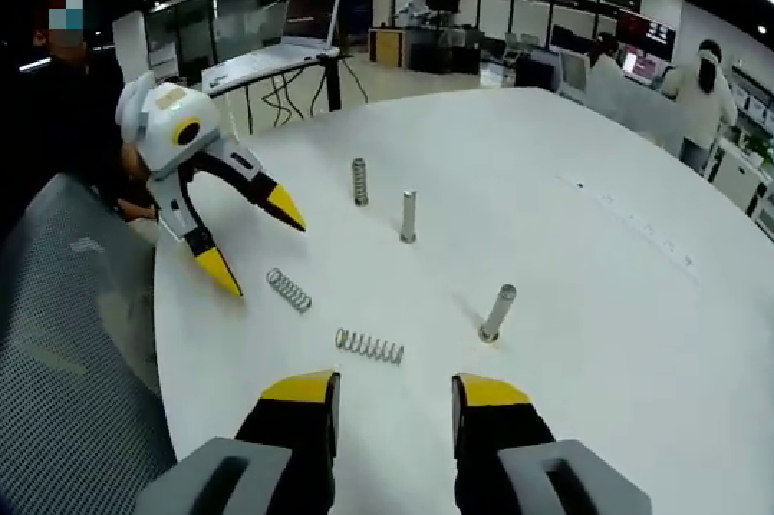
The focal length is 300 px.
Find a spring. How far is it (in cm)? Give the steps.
Location: (371, 347)
Edge pixels: (334, 337), (402, 356)
Span in the image = √((402 − 334)² + (356 − 337)²) = 71 px
Real span ≈ 5.4 cm
Distance from the camera = focal length × real span / span in the image = 300 × 5.4 / 71 = 22.8 cm
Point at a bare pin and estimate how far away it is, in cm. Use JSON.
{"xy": [496, 313], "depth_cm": 20.4}
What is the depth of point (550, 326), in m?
0.23
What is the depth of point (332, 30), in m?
0.44
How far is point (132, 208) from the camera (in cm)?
23.4
